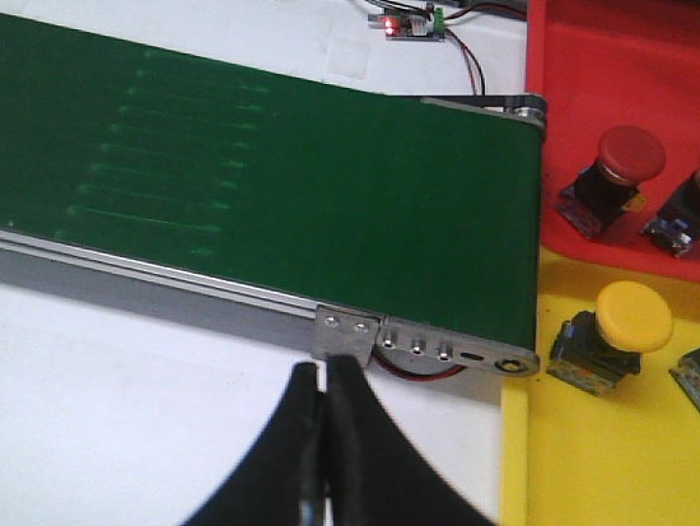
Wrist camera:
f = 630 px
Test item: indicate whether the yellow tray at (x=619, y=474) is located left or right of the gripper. I'm going with right.
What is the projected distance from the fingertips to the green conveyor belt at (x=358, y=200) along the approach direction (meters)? Close to 0.235 m.
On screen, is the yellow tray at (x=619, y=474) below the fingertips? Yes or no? Yes.
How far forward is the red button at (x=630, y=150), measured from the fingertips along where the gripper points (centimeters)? 26.1 cm.
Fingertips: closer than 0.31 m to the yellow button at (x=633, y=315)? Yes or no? yes
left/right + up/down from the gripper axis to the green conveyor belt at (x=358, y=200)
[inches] Go 0.7 in to the right and 1.3 in down.
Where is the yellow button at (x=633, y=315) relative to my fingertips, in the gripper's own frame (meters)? The fingertips will meet the yellow button at (x=633, y=315) after a gripper-frame move of 0.151 m to the right, 0.075 m down and 0.182 m forward.
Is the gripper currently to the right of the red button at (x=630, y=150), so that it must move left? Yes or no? no
